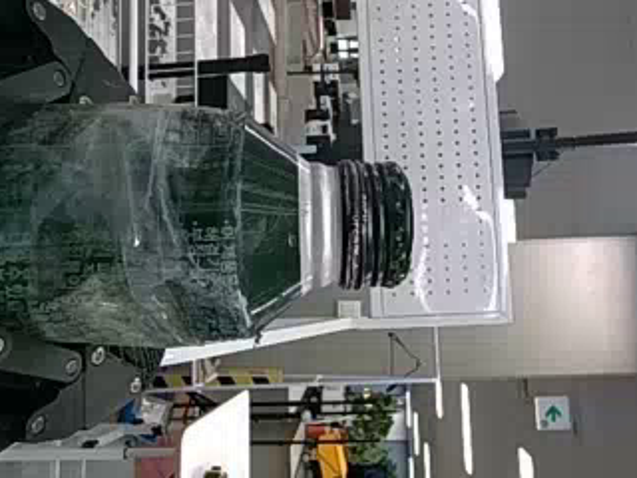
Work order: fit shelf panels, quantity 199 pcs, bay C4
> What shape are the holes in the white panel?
Small and round
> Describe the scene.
The view is turned on its side, with a dark container held between black gripper fingers in the foreground. Behind it are a white panel dotted with small holes, some equipment and plants in an indoor space. A green and white arrow sign and ceiling lights can be seen toward the lower right.
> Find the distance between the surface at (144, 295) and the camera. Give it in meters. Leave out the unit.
0.096
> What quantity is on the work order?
199 pcs
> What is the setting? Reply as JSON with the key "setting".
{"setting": "indoor workspace or lab"}
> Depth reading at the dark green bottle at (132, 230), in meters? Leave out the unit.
0.093
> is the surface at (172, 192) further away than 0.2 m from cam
No.
